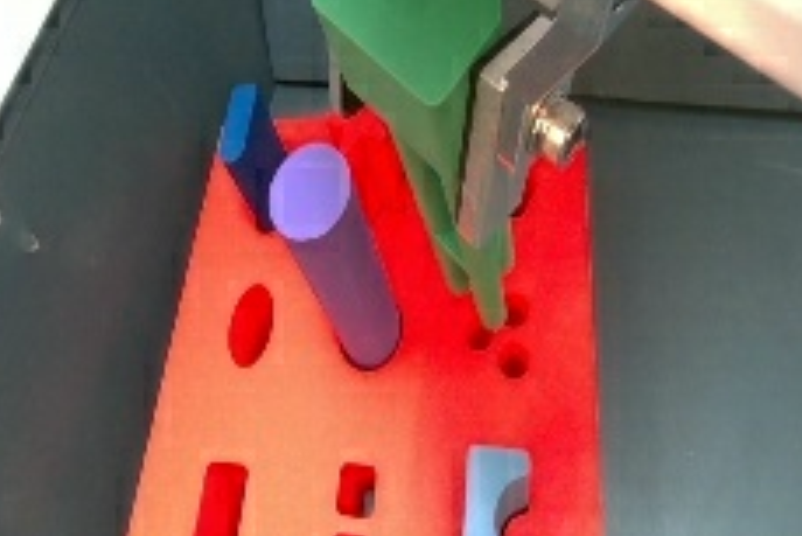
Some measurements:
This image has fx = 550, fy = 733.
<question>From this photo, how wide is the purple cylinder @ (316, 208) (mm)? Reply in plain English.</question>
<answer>I'd put it at 31 mm.</answer>
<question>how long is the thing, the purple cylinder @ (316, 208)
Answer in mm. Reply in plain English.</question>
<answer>Maybe 99 mm.</answer>
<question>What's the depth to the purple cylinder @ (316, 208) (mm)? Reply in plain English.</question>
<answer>It's 204 mm away.</answer>
